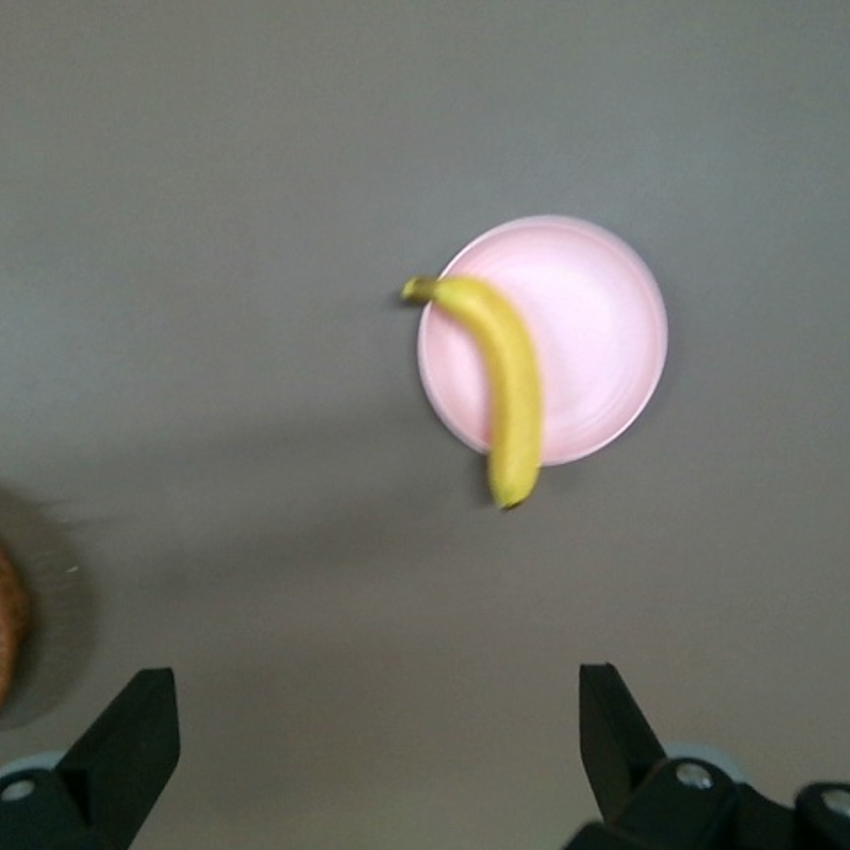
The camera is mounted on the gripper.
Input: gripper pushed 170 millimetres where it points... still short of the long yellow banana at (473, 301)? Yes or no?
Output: Yes.
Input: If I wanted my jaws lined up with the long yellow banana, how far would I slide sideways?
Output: Right by 53 millimetres.
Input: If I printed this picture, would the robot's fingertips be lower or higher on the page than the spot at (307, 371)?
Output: Lower.
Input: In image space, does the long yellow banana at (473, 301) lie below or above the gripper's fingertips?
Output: Above.
